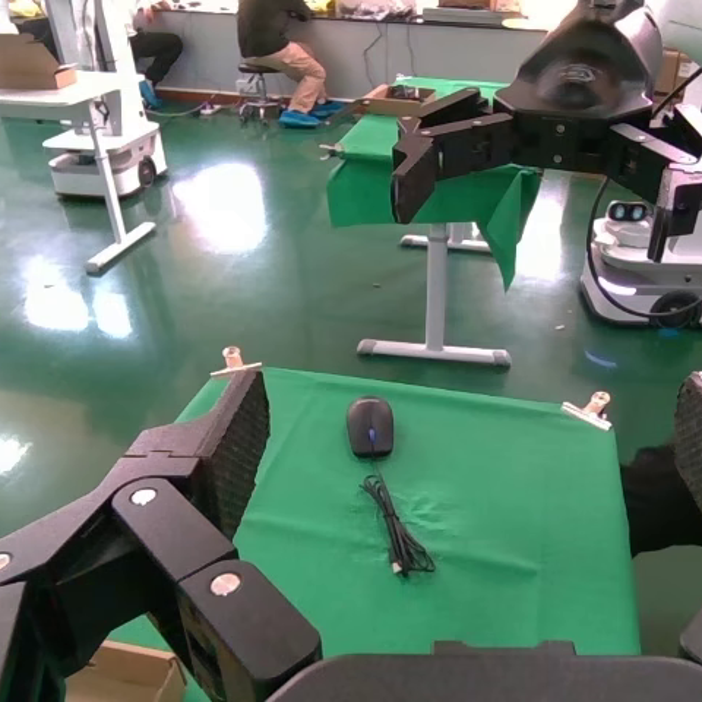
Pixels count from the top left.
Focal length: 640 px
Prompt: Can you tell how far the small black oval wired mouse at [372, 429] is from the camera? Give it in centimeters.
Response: Depth: 80.1 centimeters.

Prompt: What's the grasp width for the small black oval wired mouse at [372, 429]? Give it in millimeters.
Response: 59 millimeters or so.

